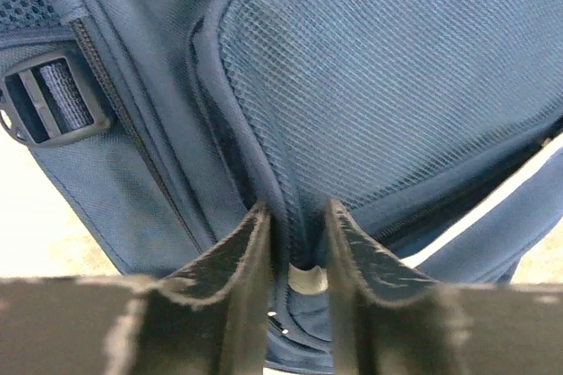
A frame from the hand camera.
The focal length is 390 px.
Prompt: Which way is the bag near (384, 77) from the gripper, left or right?
Response: Right

Prompt: Which way is the black strap buckle from the gripper, left or right?
Response: Left

Prompt: I need the approach-axis distance from the fingertips to the bag. A rough figure will do. Say it as you would aloud.
Response: Twenty-nine millimetres

